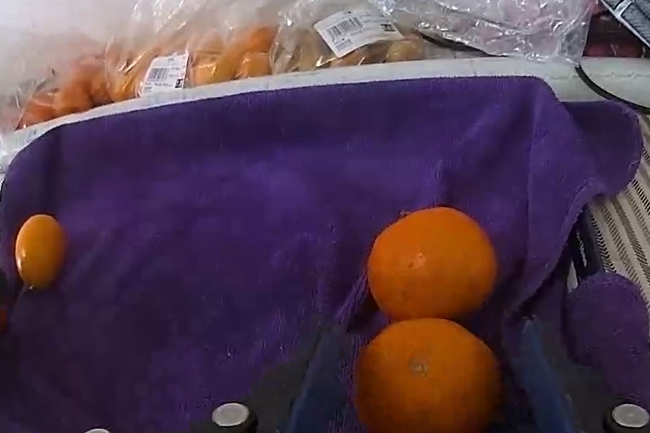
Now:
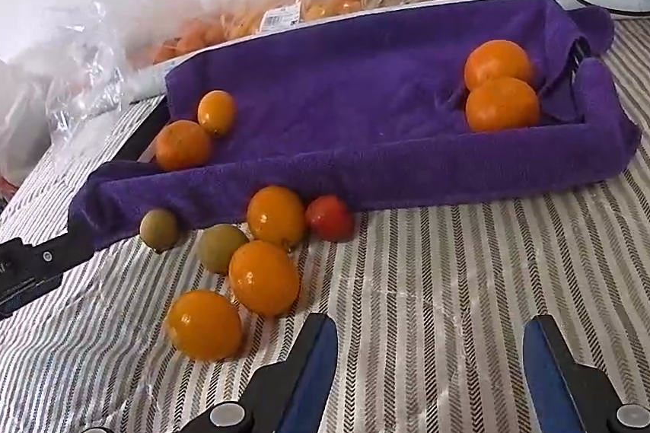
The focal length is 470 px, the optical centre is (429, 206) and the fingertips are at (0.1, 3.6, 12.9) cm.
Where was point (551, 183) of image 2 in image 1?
out of view
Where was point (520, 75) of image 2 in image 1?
[470, 301]
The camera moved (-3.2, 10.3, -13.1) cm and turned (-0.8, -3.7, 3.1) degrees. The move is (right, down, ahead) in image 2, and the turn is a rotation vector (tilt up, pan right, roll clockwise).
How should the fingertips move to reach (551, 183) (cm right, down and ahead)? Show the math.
Match in image 1: out of view, so can't triangulate
Estimated depth ≈ 22.5 cm
Right of the camera ≈ 6.0 cm
Down from the camera ≈ -1.1 cm
Offset = (right, down, depth) − fingertips = (6.0, -1.1, 22.5) − (0.1, 3.6, 12.9) = (5.9, -4.7, 9.6) cm
If I closed now, would that point be between the fingertips? no
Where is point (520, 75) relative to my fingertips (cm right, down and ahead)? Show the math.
Match in image 1: (470, 301)
Lens distortion: small
Without the rotation = (470, 301) rotated by (0.8, 3.7, -3.1) degrees = (506, 292)
Shift in y = 292 − 75 = 217 px
Pixels from centre = 292 − 206 = 86 px
Depth = (focal length × move down − pixels from centre × move ahead) ÷ shift = (470 × 10.3 − 86 × (-13.1)) ÷ 217 = (4841 − (-1126.6)) ÷ 217 = 5967.6 ÷ 217 = 27.5 cm
Right of the camera ≈ 5.6 cm
Down from the camera ≈ -8.0 cm
Offset = (right, down, depth) − fingertips = (5.6, -8.0, 27.5) − (0.1, 3.6, 12.9) = (5.5, -11.6, 14.6) cm
If I closed now, would that point be between the fingertips? no
